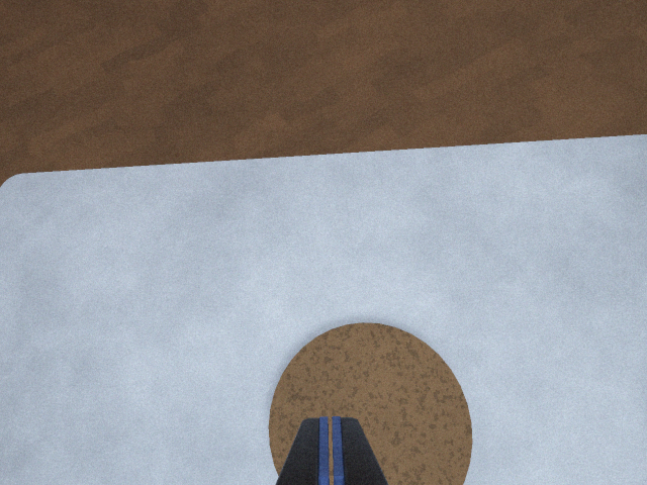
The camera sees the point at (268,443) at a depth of 0.202 metres.
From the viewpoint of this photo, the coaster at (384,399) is 0.201 metres away.
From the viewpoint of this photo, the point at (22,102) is 0.285 metres away.
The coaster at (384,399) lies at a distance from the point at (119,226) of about 0.187 metres.
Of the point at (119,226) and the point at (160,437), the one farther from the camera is the point at (119,226).
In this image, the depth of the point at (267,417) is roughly 0.206 metres.
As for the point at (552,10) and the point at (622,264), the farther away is the point at (552,10).
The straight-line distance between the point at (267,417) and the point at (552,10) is 0.322 metres.
